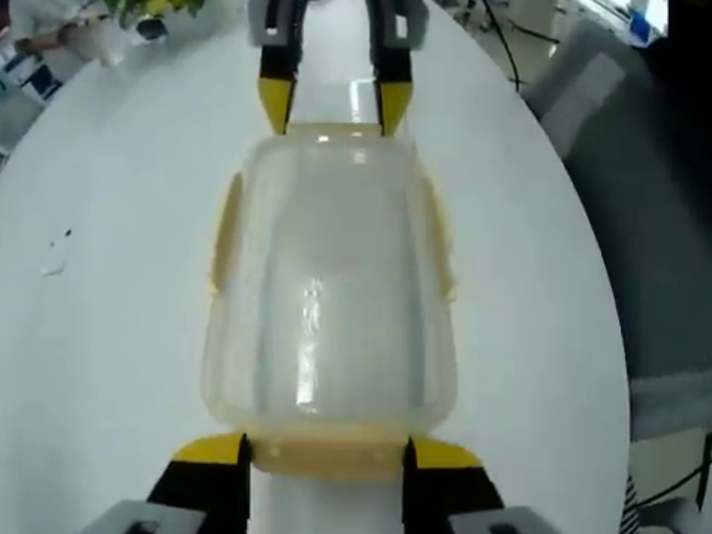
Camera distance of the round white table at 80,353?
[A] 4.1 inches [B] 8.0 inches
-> [B]
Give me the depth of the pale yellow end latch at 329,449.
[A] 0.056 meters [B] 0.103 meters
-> [B]
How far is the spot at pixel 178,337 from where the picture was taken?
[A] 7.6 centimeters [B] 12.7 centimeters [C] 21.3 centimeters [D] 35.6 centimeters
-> [C]
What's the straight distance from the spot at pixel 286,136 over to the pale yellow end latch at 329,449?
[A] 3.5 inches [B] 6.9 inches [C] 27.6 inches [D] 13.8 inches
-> [B]
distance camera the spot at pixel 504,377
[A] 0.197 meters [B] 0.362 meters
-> [A]
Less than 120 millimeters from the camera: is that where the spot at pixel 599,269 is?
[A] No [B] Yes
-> [A]
